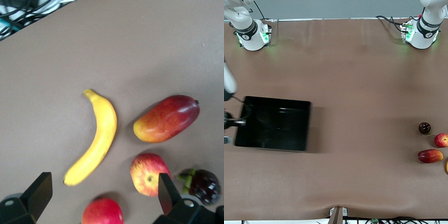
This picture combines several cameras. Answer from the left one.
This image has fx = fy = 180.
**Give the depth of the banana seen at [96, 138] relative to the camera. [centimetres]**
33.8 cm

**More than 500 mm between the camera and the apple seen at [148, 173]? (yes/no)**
no

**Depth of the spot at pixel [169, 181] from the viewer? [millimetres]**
131 mm

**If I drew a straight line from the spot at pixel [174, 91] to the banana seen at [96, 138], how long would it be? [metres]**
0.176 m

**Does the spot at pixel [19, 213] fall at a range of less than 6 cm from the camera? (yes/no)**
no

